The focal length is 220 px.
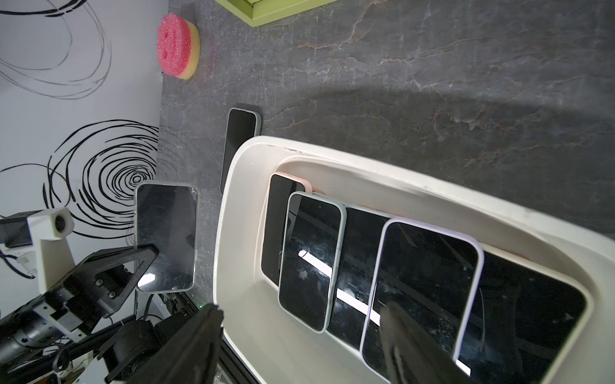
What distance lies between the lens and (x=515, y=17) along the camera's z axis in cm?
17.8

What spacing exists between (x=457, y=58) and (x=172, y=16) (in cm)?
48.1

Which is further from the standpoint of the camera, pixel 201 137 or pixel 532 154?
pixel 201 137

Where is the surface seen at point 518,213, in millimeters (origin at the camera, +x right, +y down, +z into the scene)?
(126, 12, 125)

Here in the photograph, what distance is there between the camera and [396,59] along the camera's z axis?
0.229 m

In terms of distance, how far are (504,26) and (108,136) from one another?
732 millimetres

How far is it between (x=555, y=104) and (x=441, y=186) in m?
0.124

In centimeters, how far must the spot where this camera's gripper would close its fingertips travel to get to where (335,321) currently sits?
17.8

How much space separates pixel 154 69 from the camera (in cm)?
54.3

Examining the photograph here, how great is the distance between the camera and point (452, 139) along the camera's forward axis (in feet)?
0.678

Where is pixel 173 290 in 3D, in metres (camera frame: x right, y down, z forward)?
(-0.187, 0.135, 0.313)

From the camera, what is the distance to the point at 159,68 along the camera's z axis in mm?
549

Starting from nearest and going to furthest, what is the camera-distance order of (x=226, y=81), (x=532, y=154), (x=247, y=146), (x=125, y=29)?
(x=532, y=154)
(x=247, y=146)
(x=226, y=81)
(x=125, y=29)

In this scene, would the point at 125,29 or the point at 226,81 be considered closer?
the point at 226,81

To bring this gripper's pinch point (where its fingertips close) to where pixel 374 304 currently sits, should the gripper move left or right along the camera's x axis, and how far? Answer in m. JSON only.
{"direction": "right", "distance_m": 0.072}

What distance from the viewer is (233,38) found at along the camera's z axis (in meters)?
0.368

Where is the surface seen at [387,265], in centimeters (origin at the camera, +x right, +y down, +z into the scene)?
(8.1, 6.5, 20.3)

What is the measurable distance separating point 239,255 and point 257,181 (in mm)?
113

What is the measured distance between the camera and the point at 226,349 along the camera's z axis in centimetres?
44.9

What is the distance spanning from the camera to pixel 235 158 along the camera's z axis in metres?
0.266

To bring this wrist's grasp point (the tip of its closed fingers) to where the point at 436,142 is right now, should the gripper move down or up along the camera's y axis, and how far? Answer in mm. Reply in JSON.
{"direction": "up", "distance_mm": 96}

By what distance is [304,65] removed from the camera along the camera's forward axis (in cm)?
29.3

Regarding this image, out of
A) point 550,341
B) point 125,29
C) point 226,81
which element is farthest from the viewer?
point 125,29

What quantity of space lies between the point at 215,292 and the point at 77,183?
0.482 metres

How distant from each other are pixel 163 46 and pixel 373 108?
0.438m

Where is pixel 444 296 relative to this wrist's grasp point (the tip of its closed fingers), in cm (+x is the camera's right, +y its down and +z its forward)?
(11.8, 3.0, 8.2)

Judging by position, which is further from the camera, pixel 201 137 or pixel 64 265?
pixel 201 137
